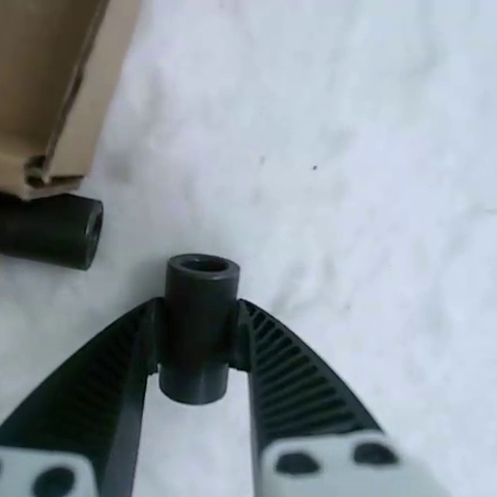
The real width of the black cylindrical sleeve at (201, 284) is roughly 1.7 cm.
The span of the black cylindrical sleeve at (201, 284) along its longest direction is 3.8 cm.
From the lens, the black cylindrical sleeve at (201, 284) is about 11.1 cm away.
